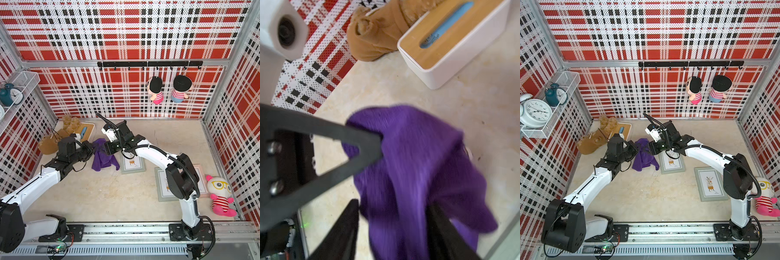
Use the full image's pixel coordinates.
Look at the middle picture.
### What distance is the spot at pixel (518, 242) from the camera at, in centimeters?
I'd estimate 18.6 cm.

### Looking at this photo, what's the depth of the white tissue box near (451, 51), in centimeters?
Around 25.2 cm.

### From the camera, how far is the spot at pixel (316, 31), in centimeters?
Depth: 42.8 cm.

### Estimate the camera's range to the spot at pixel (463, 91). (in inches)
The camera is 11.1 in from the spot at pixel (463, 91).

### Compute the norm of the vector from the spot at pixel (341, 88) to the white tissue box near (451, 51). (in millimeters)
About 363 mm.

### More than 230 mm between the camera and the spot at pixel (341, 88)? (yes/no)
yes

